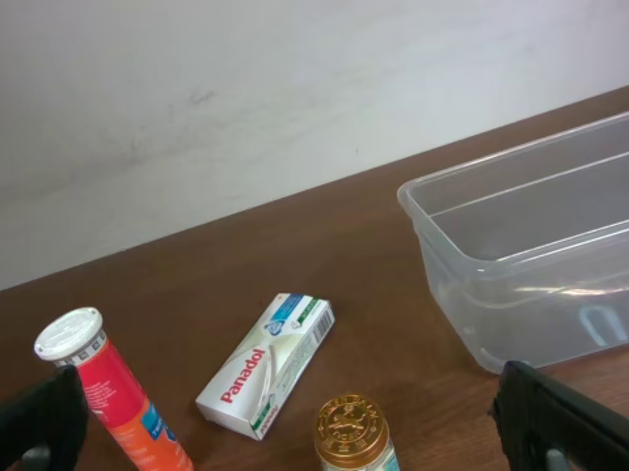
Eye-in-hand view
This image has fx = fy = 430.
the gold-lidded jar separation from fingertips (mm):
133
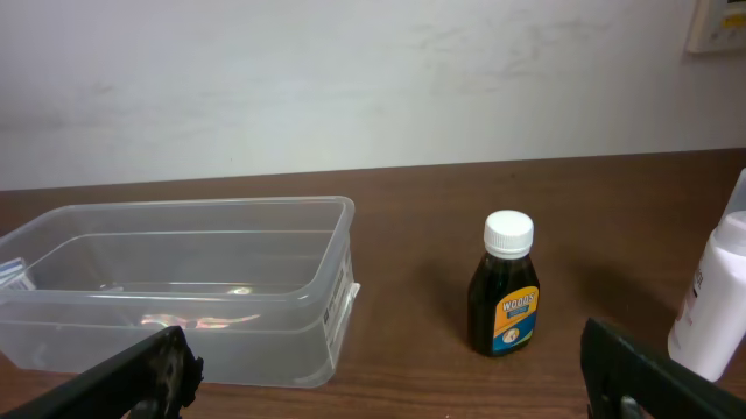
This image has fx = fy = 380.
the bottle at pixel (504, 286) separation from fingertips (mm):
184
